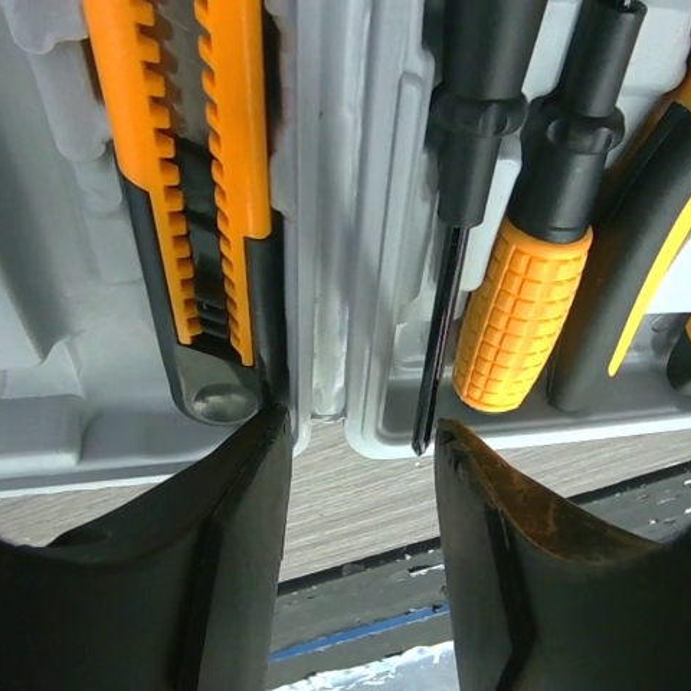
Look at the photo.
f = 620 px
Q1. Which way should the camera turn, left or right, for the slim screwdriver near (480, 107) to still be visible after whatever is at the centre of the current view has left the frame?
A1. right

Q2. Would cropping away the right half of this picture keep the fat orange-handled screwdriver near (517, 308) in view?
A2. no

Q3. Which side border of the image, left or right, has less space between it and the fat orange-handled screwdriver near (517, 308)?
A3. right

